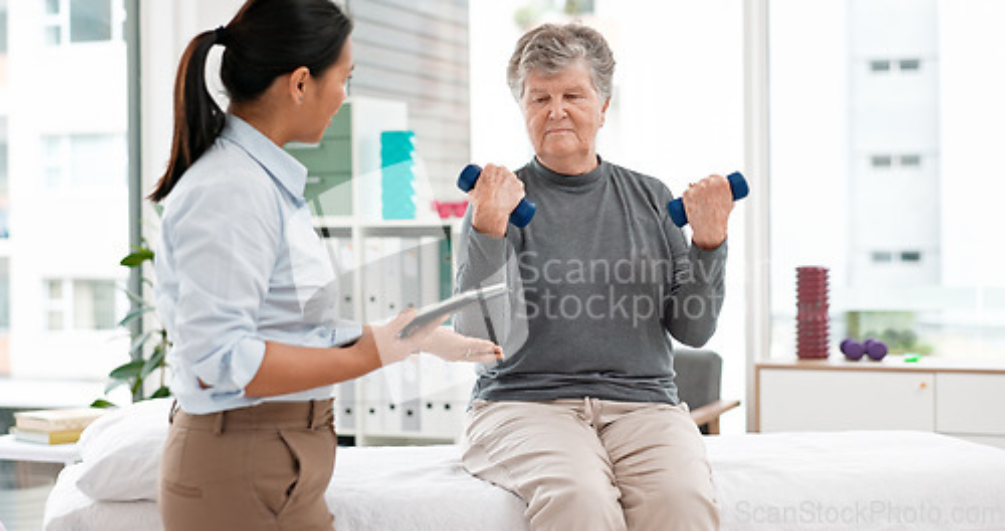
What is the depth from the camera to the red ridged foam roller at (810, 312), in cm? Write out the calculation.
Edges: (813, 265), (812, 360)
Real span parallel to the image plane ≈ 32.1 cm
Apparent span = sqrt((813 - 812)^2 + (360 - 265)^2) = 95 px
Focal length ≈ 1050 px
Depth = focal length * real span / apparent span = 1050 * 32.1 / 95 = 354.8 cm
